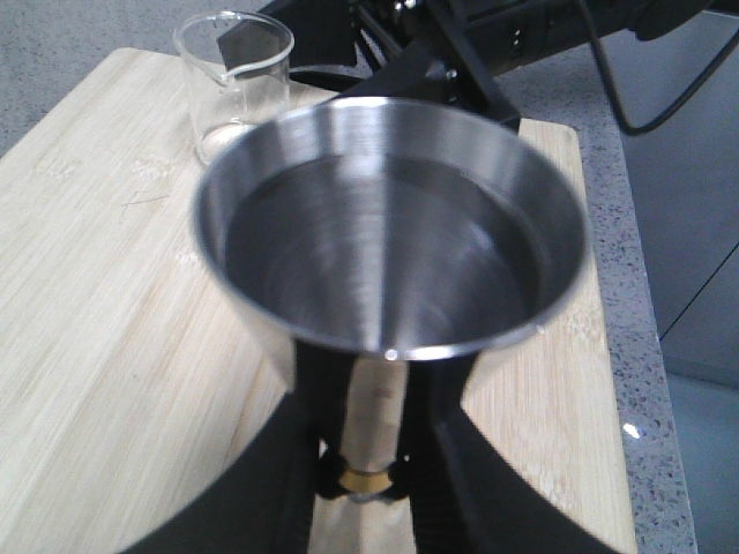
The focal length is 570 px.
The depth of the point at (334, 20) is 28.7 cm.
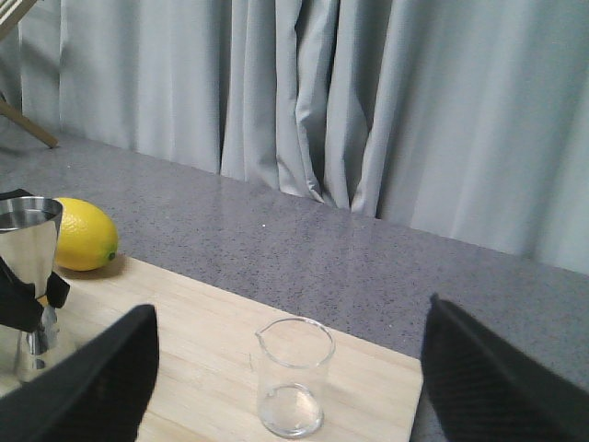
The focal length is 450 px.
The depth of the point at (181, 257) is 51.8 cm.
